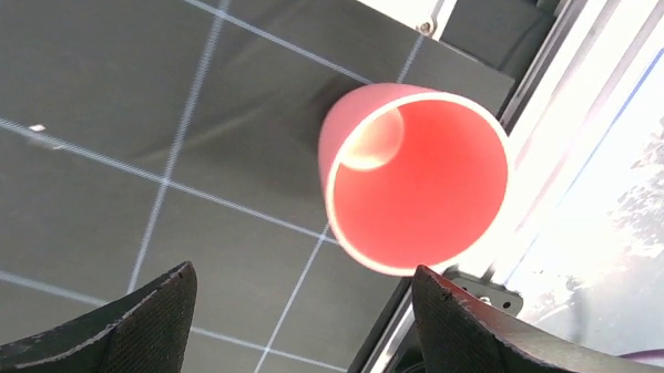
To grab the pink cup, do I steer left or right? Tell me briefly.
Right!
From where this photo was taken, how far away is the pink cup? Tell me briefly.
I'd say 10.0 inches.
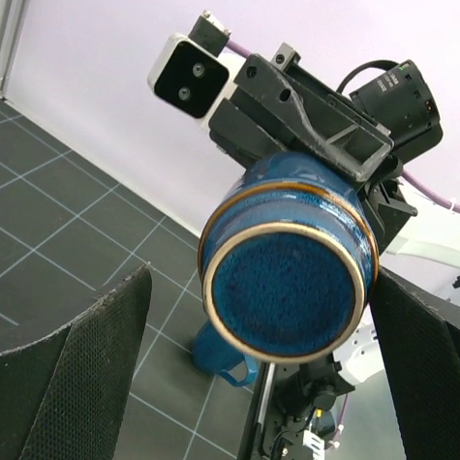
From where this photo was taken, how far away is the dark blue mug at (289,252)? Tell me briefly.
I'd say 4.3 inches.
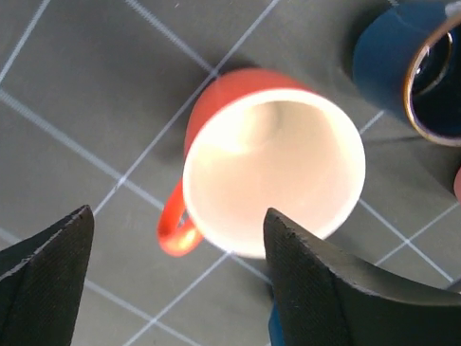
From where this photo was taken, how far away is the orange cup at (270,143)? Tell me briefly.
I'd say 10.2 inches.
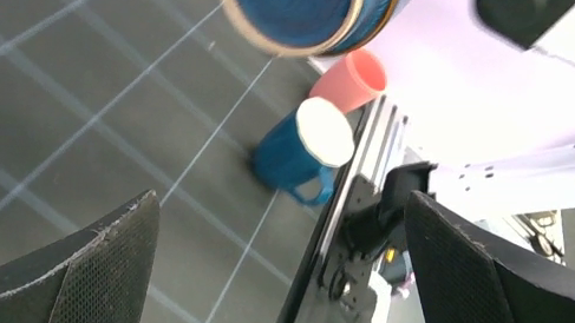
From where this photo was taken, how far away is the dark blue mug at (309,144)? Tell me briefly.
I'd say 19.7 inches.
